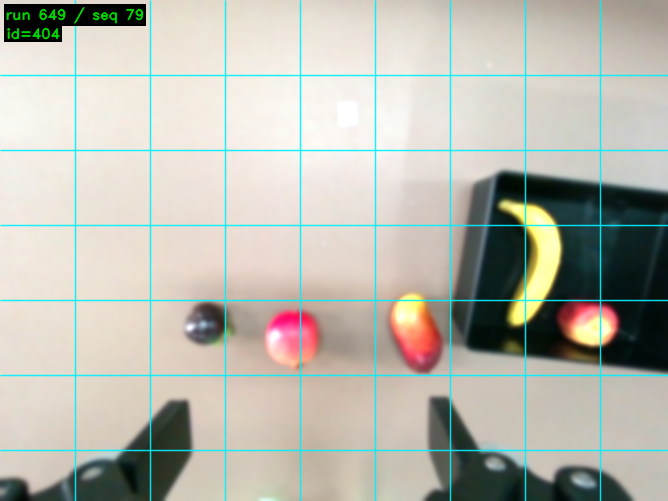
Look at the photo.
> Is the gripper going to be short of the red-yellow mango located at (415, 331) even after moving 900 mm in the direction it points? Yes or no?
no
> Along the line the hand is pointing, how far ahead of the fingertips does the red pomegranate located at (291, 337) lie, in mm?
Close to 404 mm.
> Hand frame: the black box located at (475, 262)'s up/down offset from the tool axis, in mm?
Shift 19 mm up to line up.
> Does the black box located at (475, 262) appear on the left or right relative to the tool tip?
Going by the photo, right.
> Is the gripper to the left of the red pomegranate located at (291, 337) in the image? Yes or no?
no
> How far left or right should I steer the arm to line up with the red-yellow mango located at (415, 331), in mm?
123 mm to the right.
